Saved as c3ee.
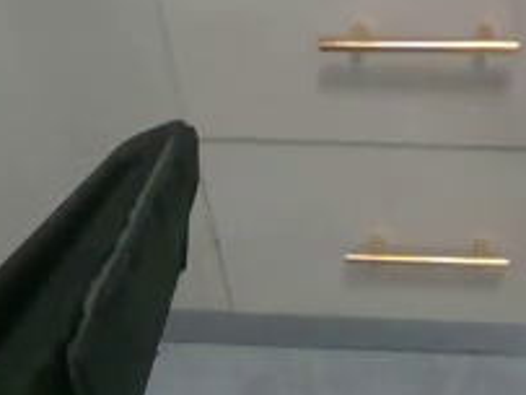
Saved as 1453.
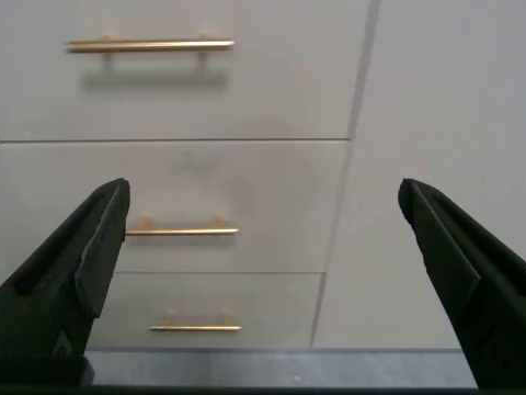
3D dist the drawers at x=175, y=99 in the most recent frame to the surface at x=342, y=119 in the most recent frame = 16.8 centimetres
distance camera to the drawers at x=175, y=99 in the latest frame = 34.5 centimetres
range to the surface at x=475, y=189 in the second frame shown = 44.5 centimetres
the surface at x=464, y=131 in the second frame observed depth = 38.8 centimetres
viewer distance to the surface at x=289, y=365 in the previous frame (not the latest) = 88.9 centimetres
